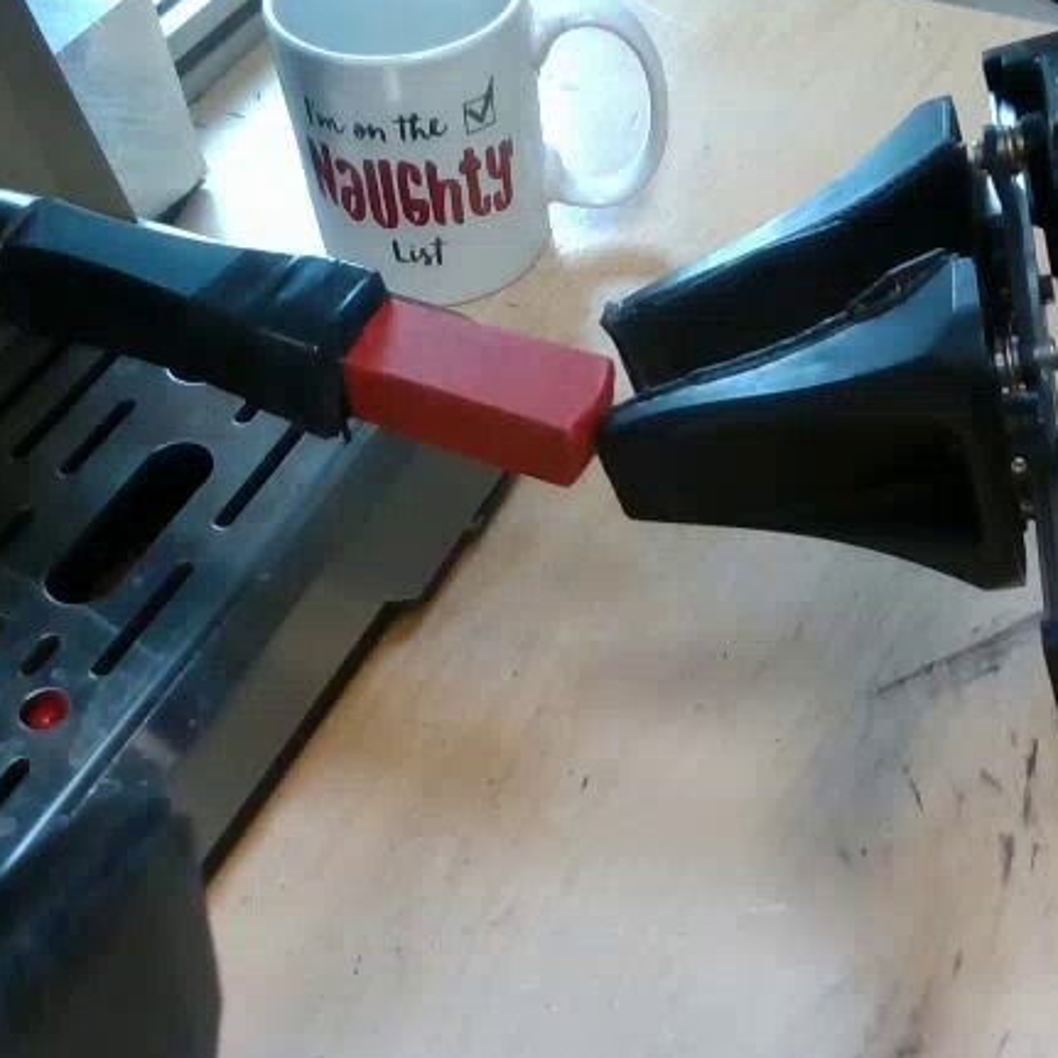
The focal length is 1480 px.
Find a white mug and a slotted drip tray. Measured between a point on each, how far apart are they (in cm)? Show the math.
White mug: pixel (391, 143), depth ≈ 46.0 cm
Slotted drip tray: pixel (109, 578), depth ≈ 37.2 cm
Gap across the image ≈ 14.4 cm
Depth gap = 46.0 - 37.2 = 8.8 cm
Distance = √(gap across the image² + depth gap²) = √(14.4² + 8.8²) = 16.9 cm
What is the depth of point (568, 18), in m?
0.473
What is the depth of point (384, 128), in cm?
45.5
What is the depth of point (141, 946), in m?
0.104
